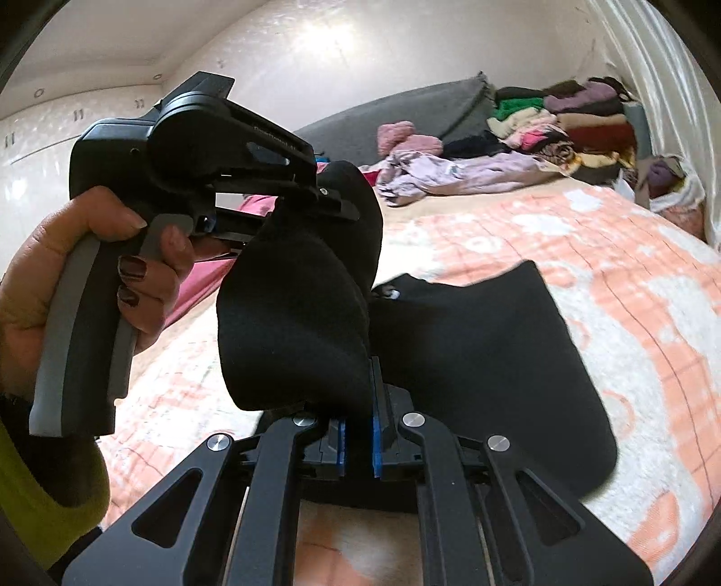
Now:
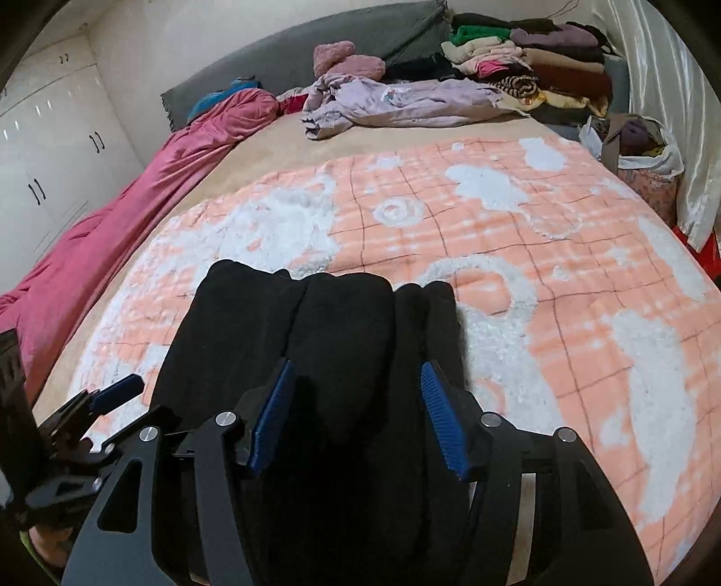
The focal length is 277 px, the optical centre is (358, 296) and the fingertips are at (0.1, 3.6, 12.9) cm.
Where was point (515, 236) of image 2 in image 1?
[570, 248]
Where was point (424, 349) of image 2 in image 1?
[528, 305]
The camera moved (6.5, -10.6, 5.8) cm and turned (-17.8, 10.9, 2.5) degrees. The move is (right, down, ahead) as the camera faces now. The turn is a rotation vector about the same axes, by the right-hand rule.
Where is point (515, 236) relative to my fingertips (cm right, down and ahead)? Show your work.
Same point in image 1: (570, 248)
Lens distortion: too large to triangulate
Depth ≈ 23.8 cm
Right of the camera ≈ 15.6 cm
Down from the camera ≈ -5.9 cm
From the fingertips = (right, down, depth) - fingertips = (15.6, -5.9, 23.8) - (0.1, 3.6, 12.9) = (15.5, -9.5, 10.9) cm
Would closing now pinch that exact spot? no
